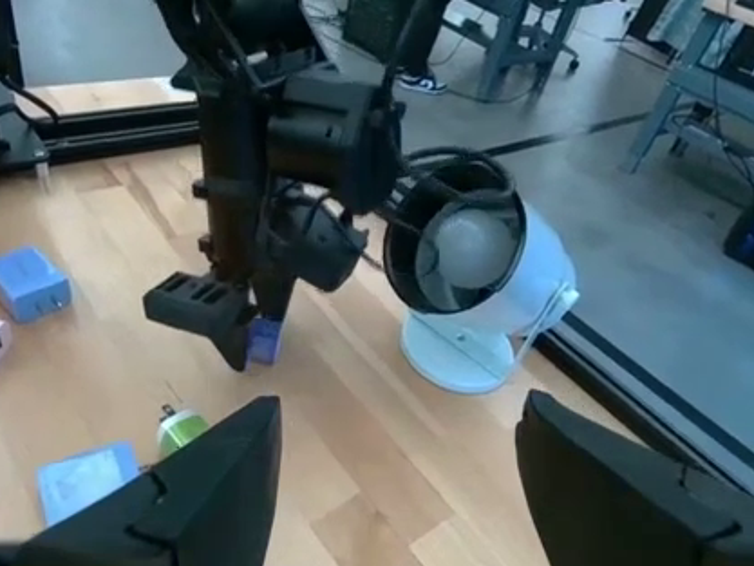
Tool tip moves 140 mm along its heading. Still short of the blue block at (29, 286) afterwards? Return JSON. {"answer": true}
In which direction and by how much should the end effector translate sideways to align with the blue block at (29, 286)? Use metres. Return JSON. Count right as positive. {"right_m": -0.261}
